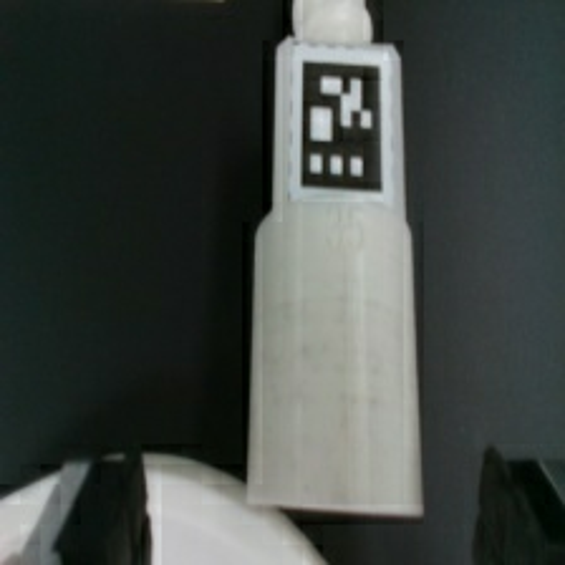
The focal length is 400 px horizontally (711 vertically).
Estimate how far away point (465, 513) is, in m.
0.124
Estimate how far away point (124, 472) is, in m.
0.076
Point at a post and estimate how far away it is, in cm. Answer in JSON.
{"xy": [336, 354], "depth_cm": 8.3}
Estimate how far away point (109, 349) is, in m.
0.125
